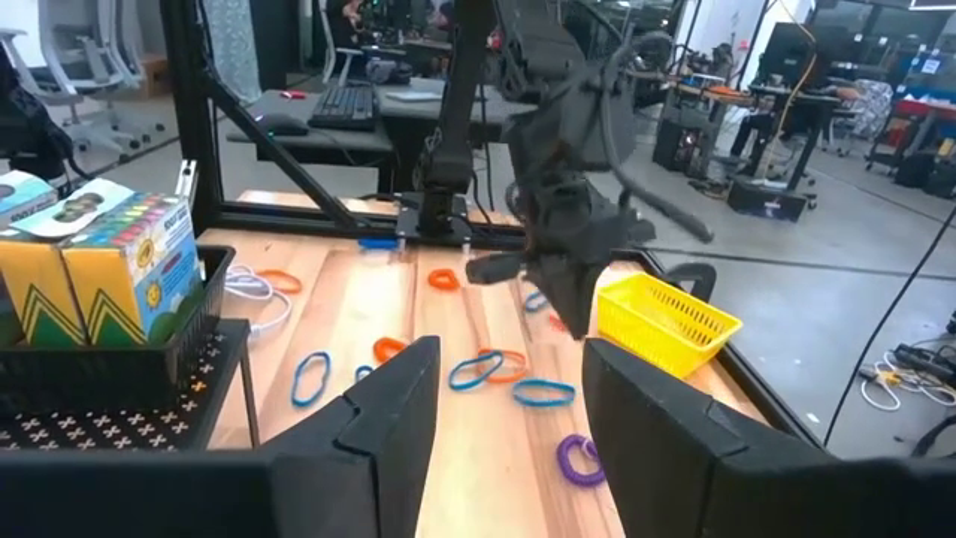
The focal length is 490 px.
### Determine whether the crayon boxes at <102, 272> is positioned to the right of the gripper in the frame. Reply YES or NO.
NO

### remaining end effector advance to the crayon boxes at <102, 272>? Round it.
It's 0.10 m.

